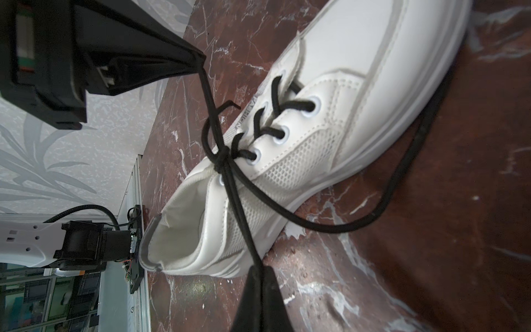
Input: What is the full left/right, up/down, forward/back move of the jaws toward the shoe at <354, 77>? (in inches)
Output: right 1.6, up 3.3, forward 0.9
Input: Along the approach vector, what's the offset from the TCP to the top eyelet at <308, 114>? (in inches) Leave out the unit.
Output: 0.9
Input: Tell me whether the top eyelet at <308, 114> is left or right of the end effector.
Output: right
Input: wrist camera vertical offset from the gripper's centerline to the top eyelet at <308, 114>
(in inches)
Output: up 2.7
